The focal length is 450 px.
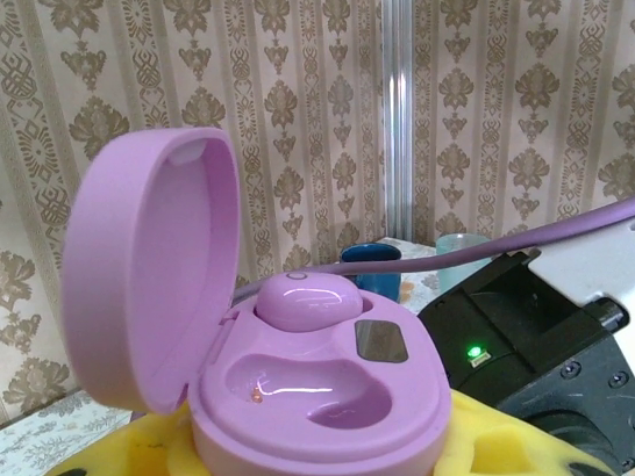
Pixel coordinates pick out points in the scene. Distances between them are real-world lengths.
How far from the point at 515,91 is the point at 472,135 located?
0.104 meters

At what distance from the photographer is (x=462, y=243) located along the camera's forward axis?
660mm

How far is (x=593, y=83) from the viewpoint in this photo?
67.5cm

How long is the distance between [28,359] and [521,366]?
54.6 centimetres

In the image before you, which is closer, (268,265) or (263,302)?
(263,302)

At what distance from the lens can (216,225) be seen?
0.098 m

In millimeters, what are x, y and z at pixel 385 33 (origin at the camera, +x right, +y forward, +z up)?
(127, 853, 384)

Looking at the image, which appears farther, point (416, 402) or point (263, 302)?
point (263, 302)

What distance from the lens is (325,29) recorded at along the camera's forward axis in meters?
0.750

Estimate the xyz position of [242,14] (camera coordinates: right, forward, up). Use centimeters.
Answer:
(-10.4, 63.2, 31.0)

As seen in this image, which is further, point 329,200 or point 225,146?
point 329,200

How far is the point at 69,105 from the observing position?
49.6 centimetres

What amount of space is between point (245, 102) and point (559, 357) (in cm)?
60.3

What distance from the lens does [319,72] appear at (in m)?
0.757

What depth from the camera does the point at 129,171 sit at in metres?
0.052

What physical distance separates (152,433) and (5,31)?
20.59 inches

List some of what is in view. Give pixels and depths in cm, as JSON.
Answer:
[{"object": "lilac charging case", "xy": [326, 428], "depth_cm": 5.5}]

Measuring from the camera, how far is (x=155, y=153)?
0.055 meters
